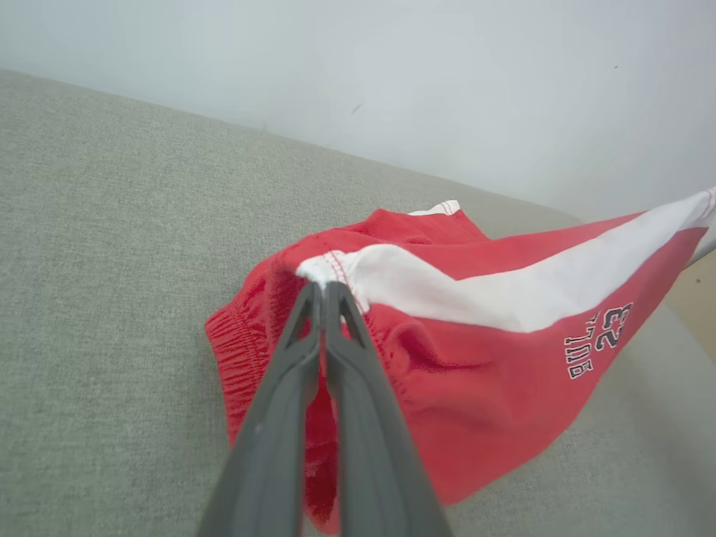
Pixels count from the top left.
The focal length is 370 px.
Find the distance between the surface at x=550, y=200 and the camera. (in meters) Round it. Its depth is about 0.80 m.
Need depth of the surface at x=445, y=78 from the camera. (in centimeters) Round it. 55 cm from the camera.
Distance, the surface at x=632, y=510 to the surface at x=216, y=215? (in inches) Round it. Roughly 14 in in a straight line.
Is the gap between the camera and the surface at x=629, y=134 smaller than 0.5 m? nope
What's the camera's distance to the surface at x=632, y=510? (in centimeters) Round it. Around 26 cm.
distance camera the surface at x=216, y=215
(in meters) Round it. Roughly 0.25 m from the viewpoint.
